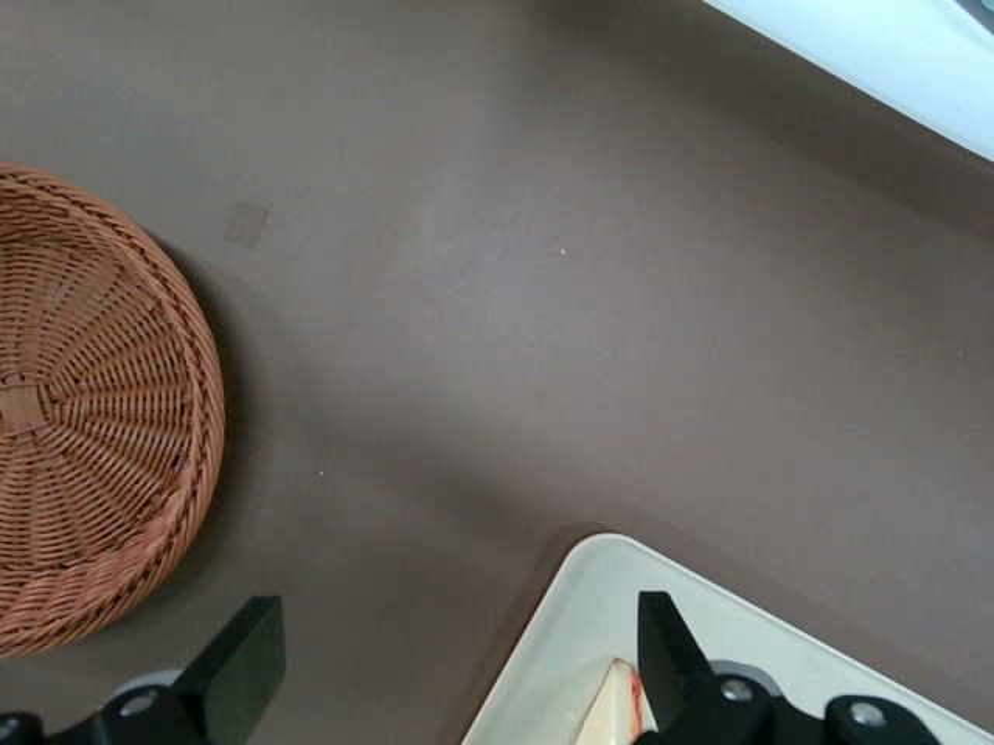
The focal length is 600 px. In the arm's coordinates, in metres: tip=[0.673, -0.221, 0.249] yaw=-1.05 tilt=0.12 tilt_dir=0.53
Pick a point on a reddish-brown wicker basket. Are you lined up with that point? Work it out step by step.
Reddish-brown wicker basket: at (112, 396)
Spot straight below the gripper: (483, 440)
Gap right in the image ≈ -0.244 m
Gap up in the image ≈ 0.034 m
Image right, in the arm's axes = (cos(yaw), sin(yaw)) = (cos(-1.05), sin(-1.05)) = (0.498, -0.867)
Image up, in the arm's axes = (-sin(yaw), cos(yaw)) = (0.867, 0.498)
Move = gap right × image right + gap up × image up = -0.244 × (0.498, -0.867) + 0.034 × (0.867, 0.498) = (-0.092, 0.228) m
Target = tip + move = (0.673, -0.221) + (-0.092, 0.228) = (0.581, 0.007) m
Length of the move = √((-0.092)² + 0.228²) = 0.246 m
Lined up (within 0.02 m)? 0.246 ≥ 0.02, so no
